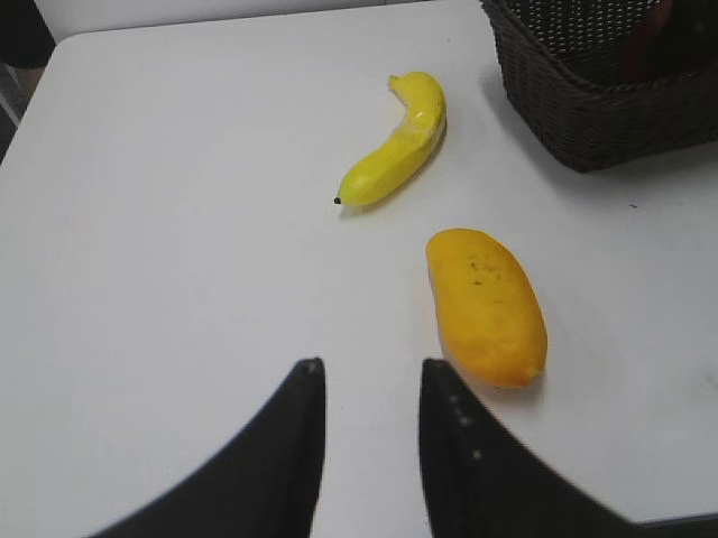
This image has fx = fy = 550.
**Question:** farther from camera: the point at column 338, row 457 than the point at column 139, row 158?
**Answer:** Nope.

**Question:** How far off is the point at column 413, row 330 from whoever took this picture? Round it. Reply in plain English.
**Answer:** Seen from the camera, the point at column 413, row 330 lies at a depth of 0.37 metres.

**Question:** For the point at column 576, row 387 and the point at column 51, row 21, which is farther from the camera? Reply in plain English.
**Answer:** Seen from the camera, of the point at column 576, row 387 and the point at column 51, row 21 the further one is the point at column 51, row 21.

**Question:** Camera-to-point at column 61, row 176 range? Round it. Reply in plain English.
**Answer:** The scene depth at the point at column 61, row 176 is 0.47 metres.

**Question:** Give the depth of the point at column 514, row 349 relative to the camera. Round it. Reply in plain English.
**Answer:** The z-distance from the camera to the point at column 514, row 349 is 0.31 metres.

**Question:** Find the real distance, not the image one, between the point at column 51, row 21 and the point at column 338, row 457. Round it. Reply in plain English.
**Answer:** Straight-line distance, the point at column 51, row 21 to the point at column 338, row 457: 0.57 metres.

